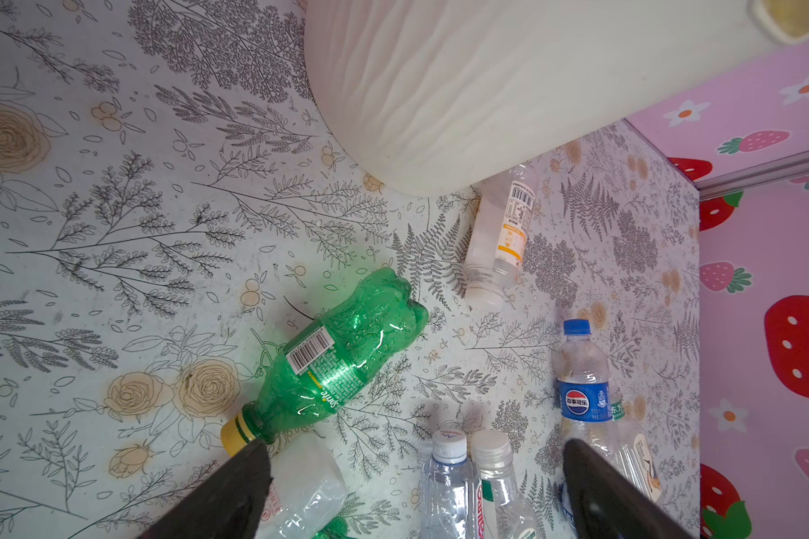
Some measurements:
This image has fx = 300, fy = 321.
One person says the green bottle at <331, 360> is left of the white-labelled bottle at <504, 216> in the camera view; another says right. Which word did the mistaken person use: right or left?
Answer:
Right
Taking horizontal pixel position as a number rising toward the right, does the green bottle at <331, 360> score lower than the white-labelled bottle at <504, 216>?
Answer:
Yes
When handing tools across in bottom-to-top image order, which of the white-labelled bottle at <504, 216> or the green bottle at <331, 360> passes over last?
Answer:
The white-labelled bottle
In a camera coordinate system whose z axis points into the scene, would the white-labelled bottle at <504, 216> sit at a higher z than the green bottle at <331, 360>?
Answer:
Yes
